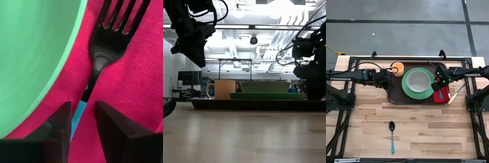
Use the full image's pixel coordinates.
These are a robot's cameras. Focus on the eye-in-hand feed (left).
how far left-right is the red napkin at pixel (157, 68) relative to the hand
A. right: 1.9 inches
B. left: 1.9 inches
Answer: A. right: 1.9 inches
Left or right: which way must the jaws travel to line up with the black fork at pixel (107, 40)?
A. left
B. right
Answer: B. right
